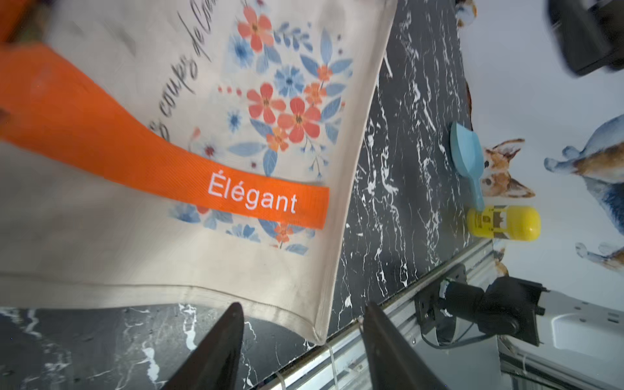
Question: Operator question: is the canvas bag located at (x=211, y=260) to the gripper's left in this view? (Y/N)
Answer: Y

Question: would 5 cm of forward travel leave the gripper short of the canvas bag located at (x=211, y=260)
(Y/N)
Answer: Y

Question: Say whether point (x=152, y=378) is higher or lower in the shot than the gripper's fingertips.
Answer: lower

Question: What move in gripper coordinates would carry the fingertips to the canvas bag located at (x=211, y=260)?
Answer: 8.6 cm left; 5.7 cm down; 9.0 cm forward

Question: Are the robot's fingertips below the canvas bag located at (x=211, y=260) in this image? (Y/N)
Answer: Y

